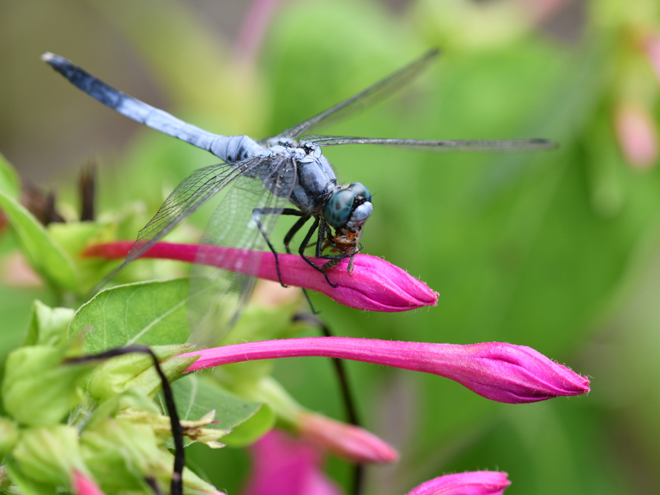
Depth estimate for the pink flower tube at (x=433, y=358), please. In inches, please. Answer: 4.3 in.
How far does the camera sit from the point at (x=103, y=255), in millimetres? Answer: 124 mm.
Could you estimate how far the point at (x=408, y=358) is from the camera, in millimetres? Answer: 109 mm.
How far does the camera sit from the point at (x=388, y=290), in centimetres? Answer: 10.7 cm.
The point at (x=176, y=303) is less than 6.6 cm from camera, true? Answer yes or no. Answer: No.
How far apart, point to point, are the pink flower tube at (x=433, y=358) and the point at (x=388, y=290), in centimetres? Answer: 0.9 cm.
